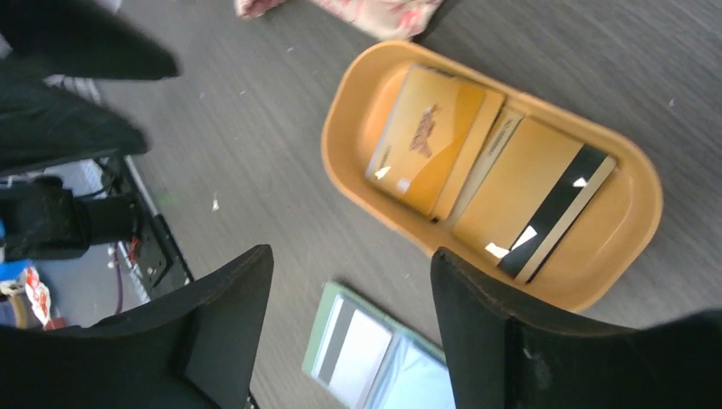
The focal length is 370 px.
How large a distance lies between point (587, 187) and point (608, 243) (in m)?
0.03

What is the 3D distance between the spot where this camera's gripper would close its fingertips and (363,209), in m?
0.15

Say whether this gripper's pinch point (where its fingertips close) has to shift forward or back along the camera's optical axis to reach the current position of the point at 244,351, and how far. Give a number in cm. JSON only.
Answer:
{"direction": "back", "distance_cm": 3.7}

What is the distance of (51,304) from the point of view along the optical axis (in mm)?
770

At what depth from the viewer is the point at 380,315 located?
0.29m

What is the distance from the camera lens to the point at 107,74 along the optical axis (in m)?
0.18

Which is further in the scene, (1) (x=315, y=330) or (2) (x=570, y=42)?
(1) (x=315, y=330)

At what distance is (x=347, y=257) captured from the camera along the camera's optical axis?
1.016 ft

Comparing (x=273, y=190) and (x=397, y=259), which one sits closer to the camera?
(x=397, y=259)

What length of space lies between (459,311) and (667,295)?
0.511ft

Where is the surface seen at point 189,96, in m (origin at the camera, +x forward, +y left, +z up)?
(0.420, 0.192, 0.129)

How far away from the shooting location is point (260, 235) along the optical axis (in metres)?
0.37

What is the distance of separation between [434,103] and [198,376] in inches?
8.14

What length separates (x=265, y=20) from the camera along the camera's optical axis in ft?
1.11

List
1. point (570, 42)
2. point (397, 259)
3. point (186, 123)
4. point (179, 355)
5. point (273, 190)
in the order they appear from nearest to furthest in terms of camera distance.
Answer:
point (179, 355) < point (570, 42) < point (397, 259) < point (273, 190) < point (186, 123)

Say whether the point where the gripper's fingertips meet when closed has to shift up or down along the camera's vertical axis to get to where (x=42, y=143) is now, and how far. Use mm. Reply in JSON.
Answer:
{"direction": "up", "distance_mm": 44}

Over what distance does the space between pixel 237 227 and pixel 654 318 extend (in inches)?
13.74

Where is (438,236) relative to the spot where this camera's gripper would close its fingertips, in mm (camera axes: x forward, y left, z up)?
(91, -57, 0)

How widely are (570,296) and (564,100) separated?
0.359 feet

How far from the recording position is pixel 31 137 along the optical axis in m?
0.14

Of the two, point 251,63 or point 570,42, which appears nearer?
point 570,42

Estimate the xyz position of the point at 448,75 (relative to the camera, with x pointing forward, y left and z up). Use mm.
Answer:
(231, -58, 84)

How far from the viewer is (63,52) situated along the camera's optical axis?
0.17 metres

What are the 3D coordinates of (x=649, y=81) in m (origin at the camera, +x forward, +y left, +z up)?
(0.186, -0.149, 0.065)

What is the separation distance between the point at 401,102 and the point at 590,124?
0.12 meters

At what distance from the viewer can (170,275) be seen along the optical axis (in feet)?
1.56

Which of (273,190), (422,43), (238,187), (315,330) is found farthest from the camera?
(238,187)
